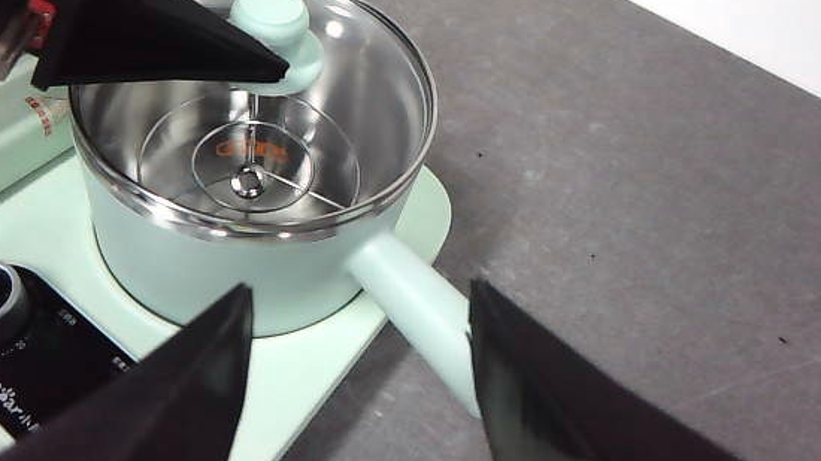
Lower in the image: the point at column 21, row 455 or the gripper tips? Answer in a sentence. The point at column 21, row 455 is lower in the image.
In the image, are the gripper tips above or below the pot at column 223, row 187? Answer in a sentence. The gripper tips appear below the pot at column 223, row 187 in the image.
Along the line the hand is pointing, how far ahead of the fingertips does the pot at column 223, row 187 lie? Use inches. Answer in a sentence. Ignoring sideways offset, the pot at column 223, row 187 is ahead of the fingertips along the approach axis by 8.1 inches.
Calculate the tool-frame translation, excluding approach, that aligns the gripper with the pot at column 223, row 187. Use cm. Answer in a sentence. In the tool frame, pointing the fingers straight at the pot at column 223, row 187 calls for a shift of 6.9 centimetres to the left and 7.1 centimetres down.
